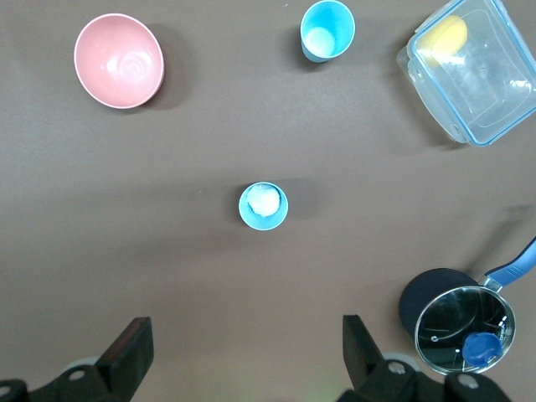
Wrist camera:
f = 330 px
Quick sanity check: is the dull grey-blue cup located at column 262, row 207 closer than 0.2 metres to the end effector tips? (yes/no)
No.

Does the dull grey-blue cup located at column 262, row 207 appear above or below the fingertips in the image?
Above.

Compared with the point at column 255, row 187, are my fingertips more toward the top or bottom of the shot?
Bottom.

